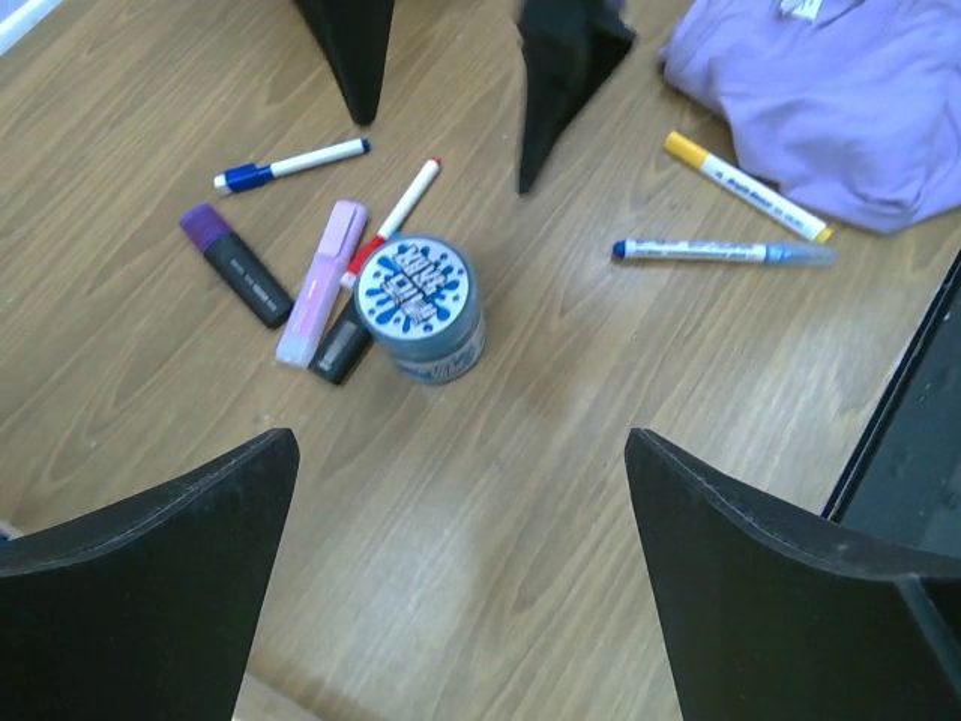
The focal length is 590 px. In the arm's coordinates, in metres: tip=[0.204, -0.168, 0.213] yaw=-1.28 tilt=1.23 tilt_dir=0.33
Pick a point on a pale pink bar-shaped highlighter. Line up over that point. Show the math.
Pale pink bar-shaped highlighter: pixel (298, 344)
Going straight down, the gripper lands at: (507, 522)
Offset right in the picture ≈ -0.129 m
Offset up in the picture ≈ 0.107 m
Picture right, in the arm's axes = (cos(yaw), sin(yaw)) = (cos(-1.28), sin(-1.28)) = (0.287, -0.958)
Picture up, in the arm's axes = (-sin(yaw), cos(yaw)) = (0.958, 0.287)
Move = offset right * picture right + offset up * picture up = -0.129 * (0.287, -0.958) + 0.107 * (0.958, 0.287) = (0.065, 0.154) m
New position = tip + move = (0.204, -0.168) + (0.065, 0.154) = (0.269, -0.014) m
Distance to move = sqrt(0.065^2 + 0.154^2) = 0.167 m
Lined up before moving (within 0.02 m)? 0.167 >= 0.02, so no
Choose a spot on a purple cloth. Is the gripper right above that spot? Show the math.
Purple cloth: pixel (838, 104)
Going straight down, the gripper lands at: (507, 522)
Offset right in the picture ≈ 0.215 m
Offset up in the picture ≈ 0.249 m
Picture right, in the arm's axes = (cos(yaw), sin(yaw)) = (cos(-1.28), sin(-1.28)) = (0.287, -0.958)
Picture up, in the arm's axes = (-sin(yaw), cos(yaw)) = (0.958, 0.287)
Move = offset right * picture right + offset up * picture up = 0.215 * (0.287, -0.958) + 0.249 * (0.958, 0.287) = (0.300, -0.135) m
New position = tip + move = (0.204, -0.168) + (0.300, -0.135) = (0.504, -0.303) m
Distance to move = sqrt(0.300^2 + (-0.135)^2) = 0.329 m
Lined up (within 0.02 m)? 0.329 >= 0.02, so no
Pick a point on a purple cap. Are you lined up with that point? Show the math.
Purple cap: pixel (201, 221)
Going straight down, the gripper lands at: (507, 522)
Offset right in the picture ≈ -0.204 m
Offset up in the picture ≈ 0.198 m
Picture right, in the arm's axes = (cos(yaw), sin(yaw)) = (cos(-1.28), sin(-1.28)) = (0.287, -0.958)
Picture up, in the arm's axes = (-sin(yaw), cos(yaw)) = (0.958, 0.287)
Move = offset right * picture right + offset up * picture up = -0.204 * (0.287, -0.958) + 0.198 * (0.958, 0.287) = (0.131, 0.252) m
New position = tip + move = (0.204, -0.168) + (0.131, 0.252) = (0.335, 0.084) m
Distance to move = sqrt(0.131^2 + 0.252^2) = 0.284 m
Lined up (within 0.02 m)? 0.284 >= 0.02, so no
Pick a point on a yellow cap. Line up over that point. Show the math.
Yellow cap: pixel (679, 146)
Going straight down, the gripper lands at: (507, 522)
Offset right in the picture ≈ 0.121 m
Offset up in the picture ≈ 0.244 m
Picture right, in the arm's axes = (cos(yaw), sin(yaw)) = (cos(-1.28), sin(-1.28)) = (0.287, -0.958)
Picture up, in the arm's axes = (-sin(yaw), cos(yaw)) = (0.958, 0.287)
Move = offset right * picture right + offset up * picture up = 0.121 * (0.287, -0.958) + 0.244 * (0.958, 0.287) = (0.268, -0.046) m
New position = tip + move = (0.204, -0.168) + (0.268, -0.046) = (0.472, -0.214) m
Distance to move = sqrt(0.268^2 + (-0.046)^2) = 0.272 m
Lined up before moving (within 0.02 m)? 0.272 >= 0.02, so no
